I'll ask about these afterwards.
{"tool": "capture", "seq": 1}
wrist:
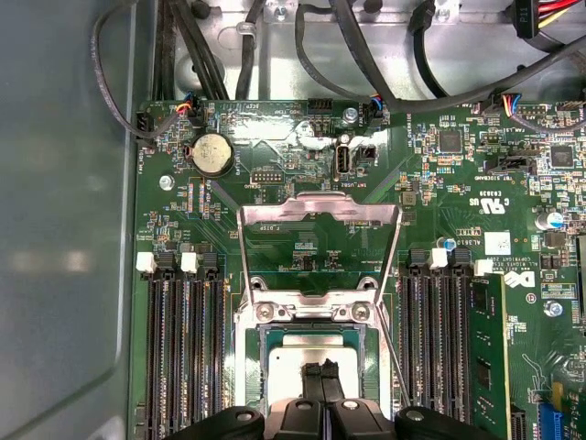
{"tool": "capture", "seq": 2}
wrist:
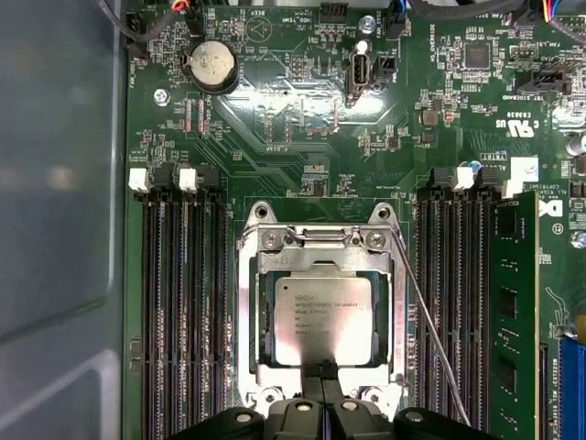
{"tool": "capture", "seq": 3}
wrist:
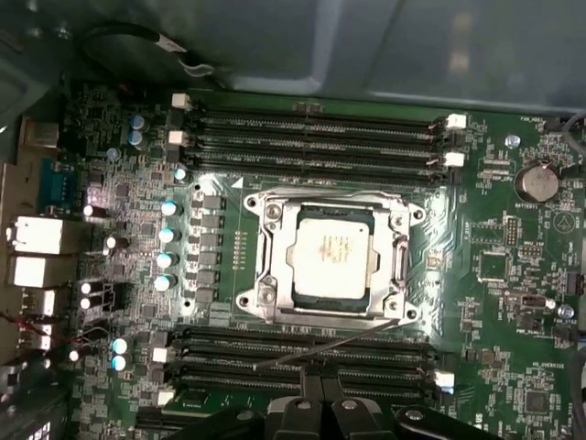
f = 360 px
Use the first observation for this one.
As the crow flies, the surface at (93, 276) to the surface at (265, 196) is 8.5 cm.
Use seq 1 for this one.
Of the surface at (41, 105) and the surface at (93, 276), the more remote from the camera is the surface at (93, 276).
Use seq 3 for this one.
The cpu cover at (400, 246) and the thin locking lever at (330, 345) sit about 6.7 cm from each other.
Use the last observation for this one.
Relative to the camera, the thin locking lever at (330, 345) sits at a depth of 19.9 cm.
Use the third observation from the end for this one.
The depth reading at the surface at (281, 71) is 20.6 cm.
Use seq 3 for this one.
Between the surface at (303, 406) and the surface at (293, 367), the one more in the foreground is the surface at (303, 406).
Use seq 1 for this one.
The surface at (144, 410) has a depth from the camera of 17.5 cm.
